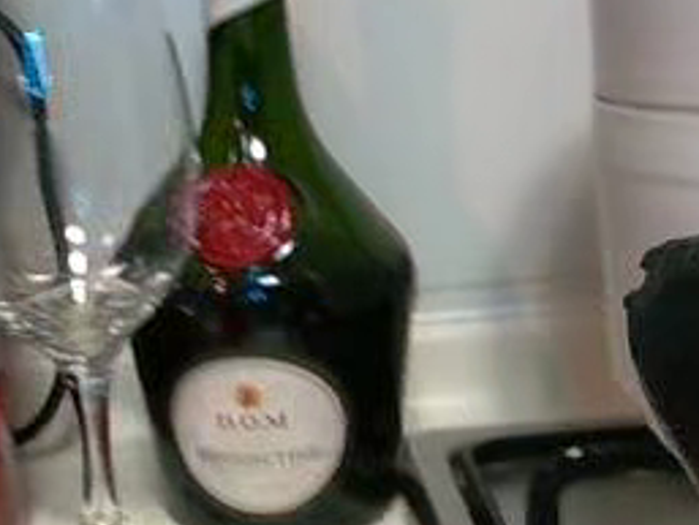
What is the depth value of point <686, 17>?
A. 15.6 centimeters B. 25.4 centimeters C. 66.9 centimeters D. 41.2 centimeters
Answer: B.
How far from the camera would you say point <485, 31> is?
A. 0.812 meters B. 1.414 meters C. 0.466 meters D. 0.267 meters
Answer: C.
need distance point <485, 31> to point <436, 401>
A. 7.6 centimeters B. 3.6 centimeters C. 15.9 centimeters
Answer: C.
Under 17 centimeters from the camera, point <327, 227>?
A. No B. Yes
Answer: A.
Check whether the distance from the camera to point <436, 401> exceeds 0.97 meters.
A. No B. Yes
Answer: A.
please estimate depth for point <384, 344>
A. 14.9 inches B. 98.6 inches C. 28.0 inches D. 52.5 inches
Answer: A.
